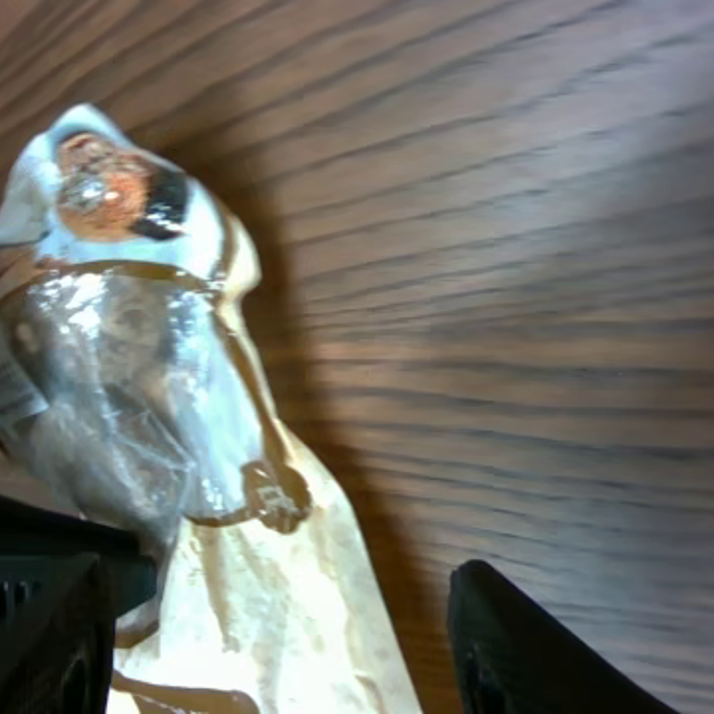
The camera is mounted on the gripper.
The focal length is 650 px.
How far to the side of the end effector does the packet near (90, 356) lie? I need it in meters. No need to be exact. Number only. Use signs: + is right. -0.06
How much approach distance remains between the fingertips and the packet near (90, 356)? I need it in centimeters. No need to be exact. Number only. 9
